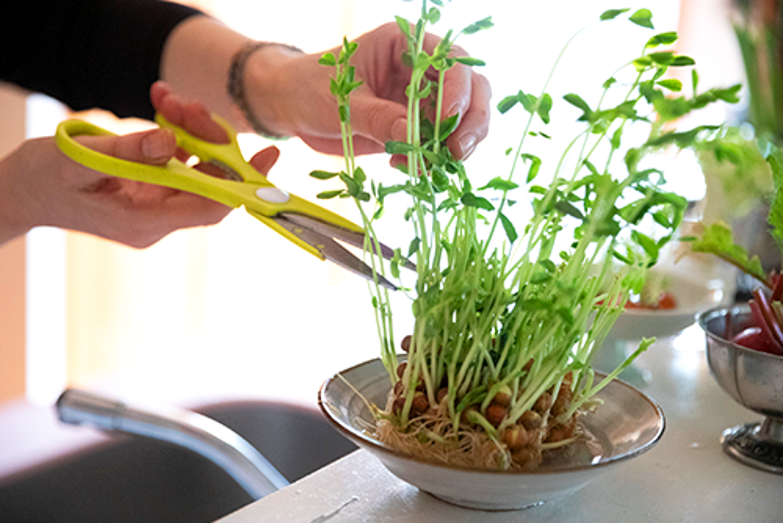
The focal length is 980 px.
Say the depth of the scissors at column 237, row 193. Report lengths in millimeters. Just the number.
526

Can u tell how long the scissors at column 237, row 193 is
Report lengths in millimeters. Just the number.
202

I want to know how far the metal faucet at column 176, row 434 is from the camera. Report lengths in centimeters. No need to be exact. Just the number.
64

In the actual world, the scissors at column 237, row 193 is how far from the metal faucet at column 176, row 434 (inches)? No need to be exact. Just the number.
8

